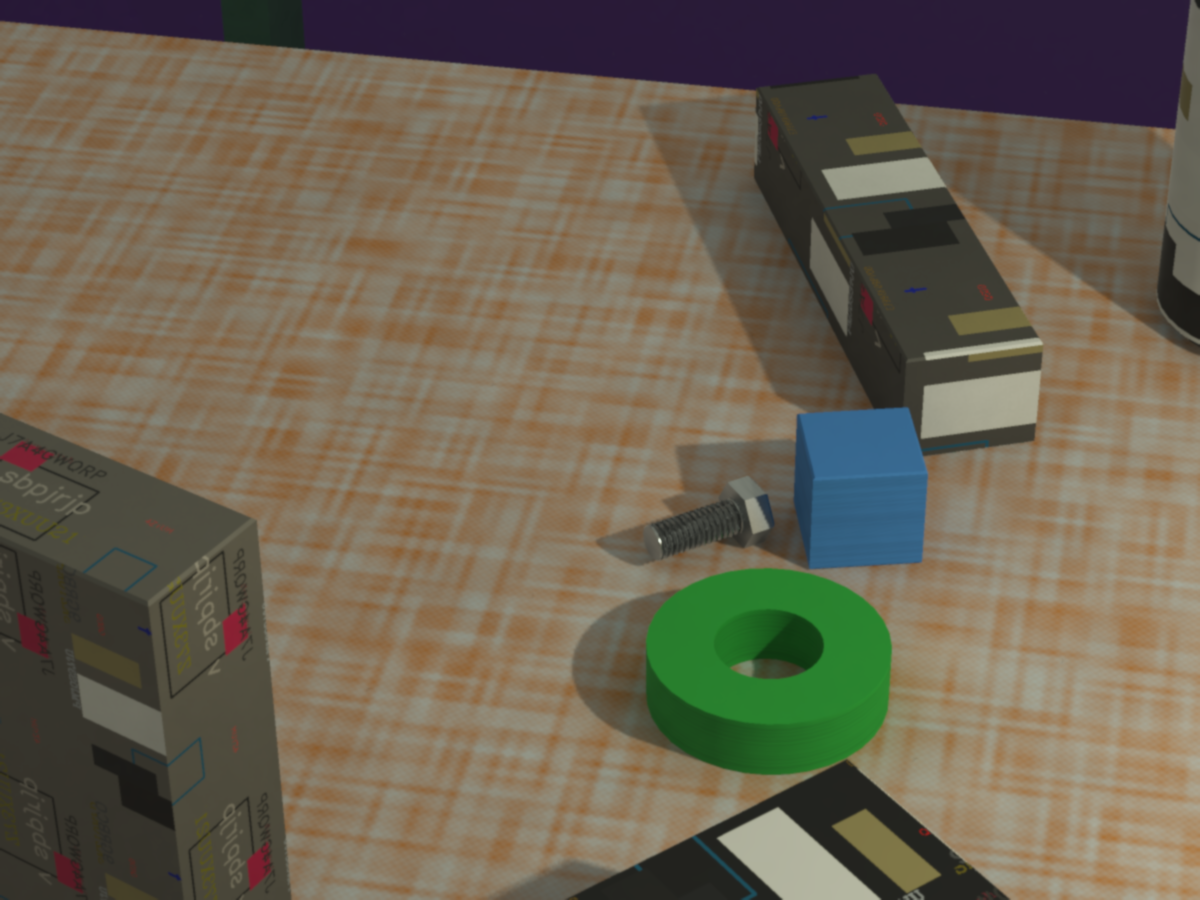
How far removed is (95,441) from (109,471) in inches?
11.50

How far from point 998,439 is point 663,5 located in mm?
1801

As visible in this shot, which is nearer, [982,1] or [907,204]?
[907,204]

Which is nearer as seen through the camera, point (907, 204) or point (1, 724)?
point (1, 724)

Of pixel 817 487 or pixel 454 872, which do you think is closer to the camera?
pixel 454 872

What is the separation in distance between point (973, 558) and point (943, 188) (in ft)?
0.53

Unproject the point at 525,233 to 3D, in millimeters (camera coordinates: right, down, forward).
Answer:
(-27, -79, 1102)

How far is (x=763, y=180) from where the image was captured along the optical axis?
1.12m

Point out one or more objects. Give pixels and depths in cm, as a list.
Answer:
- bolt (715, 522): 93.9 cm
- cube (860, 488): 92.3 cm

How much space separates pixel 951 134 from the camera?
1158 mm

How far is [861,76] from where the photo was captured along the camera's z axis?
3.656 ft

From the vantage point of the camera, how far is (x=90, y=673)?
69.7 centimetres

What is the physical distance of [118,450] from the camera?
0.99 metres

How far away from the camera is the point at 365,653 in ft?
2.98

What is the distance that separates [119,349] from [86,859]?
1.098 ft

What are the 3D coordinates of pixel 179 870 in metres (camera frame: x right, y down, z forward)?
(-0.099, 0.099, 0.718)

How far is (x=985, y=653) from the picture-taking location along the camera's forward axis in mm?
907

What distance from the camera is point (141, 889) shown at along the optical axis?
2.400 ft
